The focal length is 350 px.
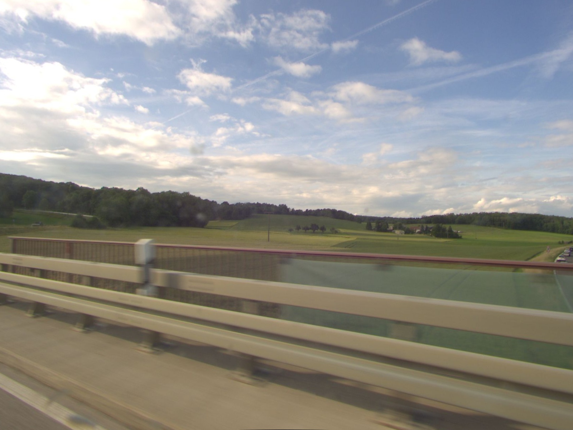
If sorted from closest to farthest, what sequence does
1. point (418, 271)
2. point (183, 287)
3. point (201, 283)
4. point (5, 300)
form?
point (5, 300) < point (183, 287) < point (201, 283) < point (418, 271)

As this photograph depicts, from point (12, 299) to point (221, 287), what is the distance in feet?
119

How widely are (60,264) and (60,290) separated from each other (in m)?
0.51

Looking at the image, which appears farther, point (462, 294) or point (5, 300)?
point (462, 294)

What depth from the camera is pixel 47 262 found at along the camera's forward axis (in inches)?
195

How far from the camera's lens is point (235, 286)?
41.4 meters

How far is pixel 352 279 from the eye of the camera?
49.6 m

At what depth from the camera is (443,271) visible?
209 ft

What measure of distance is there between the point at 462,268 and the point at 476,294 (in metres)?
36.2

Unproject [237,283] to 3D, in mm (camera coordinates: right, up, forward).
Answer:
(-6210, -8209, 44218)

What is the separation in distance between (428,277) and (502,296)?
1508 cm

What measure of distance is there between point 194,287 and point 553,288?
4356 centimetres

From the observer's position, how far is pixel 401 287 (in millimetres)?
43813

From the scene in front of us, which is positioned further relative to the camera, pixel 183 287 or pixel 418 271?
pixel 418 271

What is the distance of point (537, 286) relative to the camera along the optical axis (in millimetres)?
45805

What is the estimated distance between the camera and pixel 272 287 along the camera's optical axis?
41767 mm

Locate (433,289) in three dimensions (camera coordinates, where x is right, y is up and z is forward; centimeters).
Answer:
(1814, -879, 4347)

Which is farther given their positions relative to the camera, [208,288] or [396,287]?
[396,287]

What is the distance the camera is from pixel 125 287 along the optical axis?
557 centimetres

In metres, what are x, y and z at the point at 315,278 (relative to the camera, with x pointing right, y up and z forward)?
(4.07, -8.58, 49.61)

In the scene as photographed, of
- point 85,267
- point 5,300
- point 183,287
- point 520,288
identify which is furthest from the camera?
point 520,288

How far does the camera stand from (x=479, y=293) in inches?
1597

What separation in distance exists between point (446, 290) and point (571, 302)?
41.5ft
